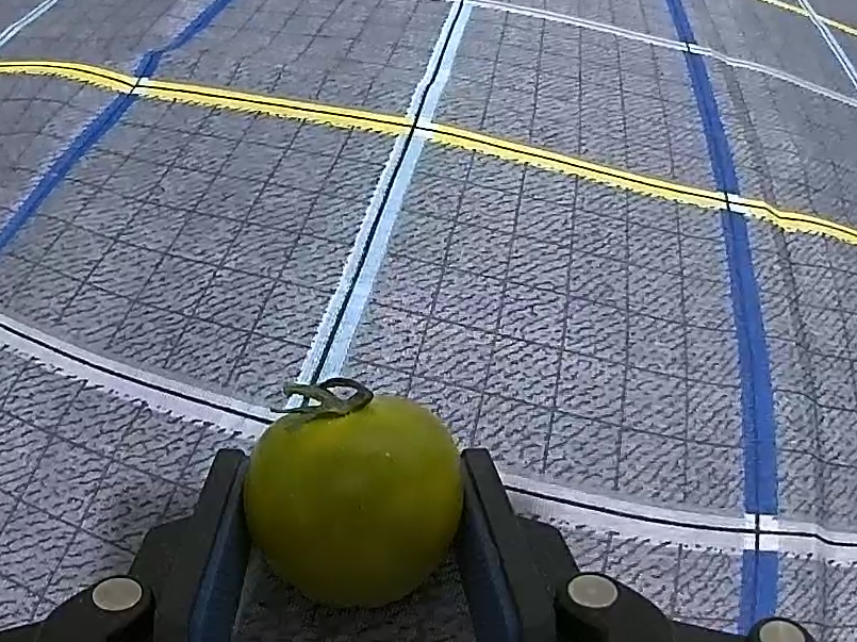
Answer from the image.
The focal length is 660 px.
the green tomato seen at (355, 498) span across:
34 millimetres.
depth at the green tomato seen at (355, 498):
93 millimetres.
